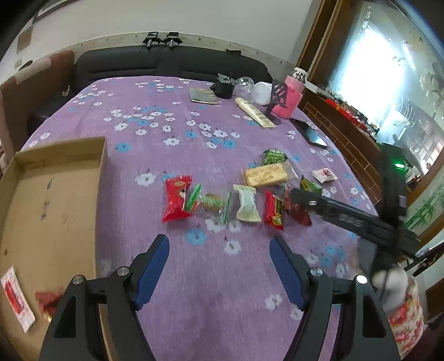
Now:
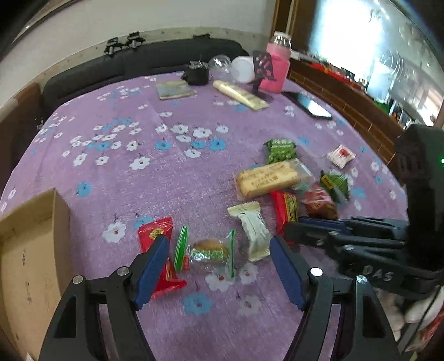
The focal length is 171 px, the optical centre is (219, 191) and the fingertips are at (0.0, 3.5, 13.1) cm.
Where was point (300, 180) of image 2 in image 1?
[289, 180]
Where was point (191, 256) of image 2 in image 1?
[201, 200]
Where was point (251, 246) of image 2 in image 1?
[240, 209]
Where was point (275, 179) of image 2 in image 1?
[272, 177]
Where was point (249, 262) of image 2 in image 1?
[237, 219]
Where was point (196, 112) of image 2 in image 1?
[218, 118]
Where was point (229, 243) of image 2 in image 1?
[226, 199]
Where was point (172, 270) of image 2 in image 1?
[185, 208]
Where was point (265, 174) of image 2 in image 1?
[264, 172]
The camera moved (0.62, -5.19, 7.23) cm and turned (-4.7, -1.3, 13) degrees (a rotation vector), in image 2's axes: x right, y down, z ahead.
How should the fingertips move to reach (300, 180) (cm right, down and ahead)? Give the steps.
In image 1: (289, 180)
Lens distortion: too large to triangulate
Depth by eye ≈ 17.4 cm
Right of the camera ≈ 9.1 cm
Down from the camera ≈ -1.2 cm
Offset = (right, down, depth) - fingertips = (9.1, -1.2, 17.4) - (0.0, 3.5, 13.1) = (9.1, -4.7, 4.3) cm
Would the fingertips close on that exact spot? no
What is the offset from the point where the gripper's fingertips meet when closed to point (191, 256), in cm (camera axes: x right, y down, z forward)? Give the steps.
In image 1: (201, 200)
Lens distortion: small
Without the rotation = (201, 200) rotated by (4.7, 1.3, -13) degrees = (206, 189)
Parallax in y = 189 - 256 = -67 px
Pixels from centre = 189 - 191 = -2 px
Depth = (focal length × move down - pixels from centre × move ahead) / parallax = (171 × (-5.19) - (-2) × 7.23) / (-67) = (-887.49 - (-14.46)) / (-67) = -873.03 / (-67) = 13.0 cm
Right of the camera ≈ -2.2 cm
Down from the camera ≈ 5.2 cm
Offset = (right, down, depth) - fingertips = (-2.2, 5.2, 13.0) - (0.0, 3.5, 13.1) = (-2.2, 1.7, -0.1) cm
Would the fingertips close on that exact spot? maybe
